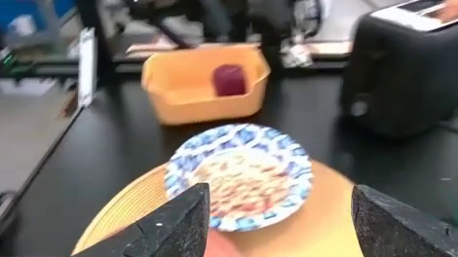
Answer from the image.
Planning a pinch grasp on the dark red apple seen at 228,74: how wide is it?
~5.5 cm.
